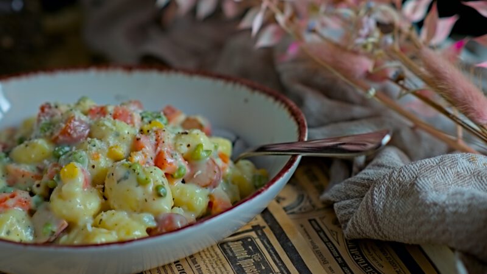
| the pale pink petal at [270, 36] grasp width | 0.6 inches |
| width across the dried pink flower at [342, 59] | 0.7 inches |
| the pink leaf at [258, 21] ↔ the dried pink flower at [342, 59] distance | 2.7 inches |
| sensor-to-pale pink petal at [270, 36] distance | 26.5 inches |
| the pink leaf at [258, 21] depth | 25.7 inches |
